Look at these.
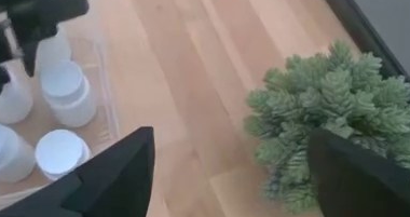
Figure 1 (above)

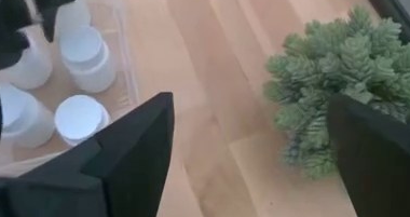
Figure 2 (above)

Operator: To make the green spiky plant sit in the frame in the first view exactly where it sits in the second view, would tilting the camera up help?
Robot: no
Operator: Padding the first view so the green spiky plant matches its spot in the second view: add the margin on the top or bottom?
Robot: bottom
